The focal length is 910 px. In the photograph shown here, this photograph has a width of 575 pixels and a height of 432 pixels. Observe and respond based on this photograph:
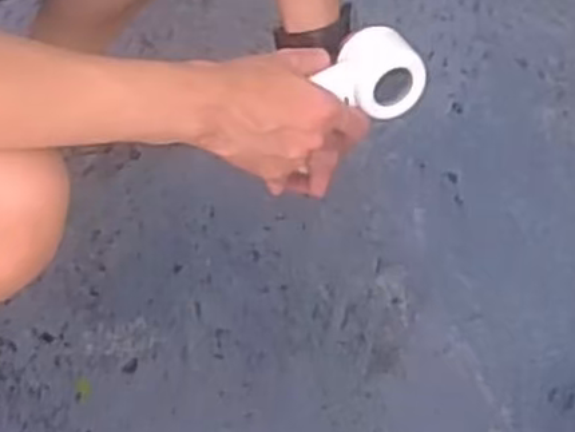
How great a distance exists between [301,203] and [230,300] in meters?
0.152

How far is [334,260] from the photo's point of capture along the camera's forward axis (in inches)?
40.19

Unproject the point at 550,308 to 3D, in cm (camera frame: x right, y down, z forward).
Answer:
(28.8, 10.2, 99.9)

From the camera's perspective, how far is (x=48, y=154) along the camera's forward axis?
23.23 inches

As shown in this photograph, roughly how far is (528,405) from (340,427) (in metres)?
0.200

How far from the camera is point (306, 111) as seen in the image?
656 millimetres

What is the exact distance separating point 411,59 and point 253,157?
14.8 centimetres

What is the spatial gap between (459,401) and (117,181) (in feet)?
1.527

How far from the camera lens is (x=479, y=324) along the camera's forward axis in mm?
987

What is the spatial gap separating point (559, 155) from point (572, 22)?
240 mm

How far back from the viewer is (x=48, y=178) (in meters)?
0.594

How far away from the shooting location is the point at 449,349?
97.1 centimetres

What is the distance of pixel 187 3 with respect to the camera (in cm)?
120.6

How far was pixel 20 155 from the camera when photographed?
575 mm

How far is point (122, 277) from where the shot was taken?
1004 millimetres

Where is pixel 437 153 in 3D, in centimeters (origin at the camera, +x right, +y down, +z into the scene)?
(18.1, -7.4, 110.9)

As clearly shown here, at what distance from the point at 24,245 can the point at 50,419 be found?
0.379 m

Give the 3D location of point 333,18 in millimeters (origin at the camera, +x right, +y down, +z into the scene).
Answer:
(36, -156, 732)
